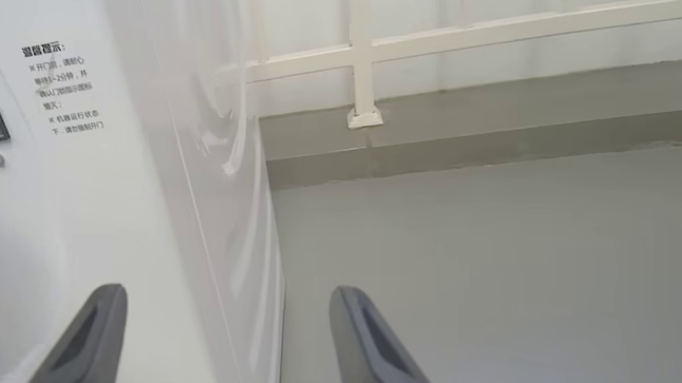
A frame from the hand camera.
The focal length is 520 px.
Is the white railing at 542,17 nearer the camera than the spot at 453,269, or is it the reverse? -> The spot at 453,269
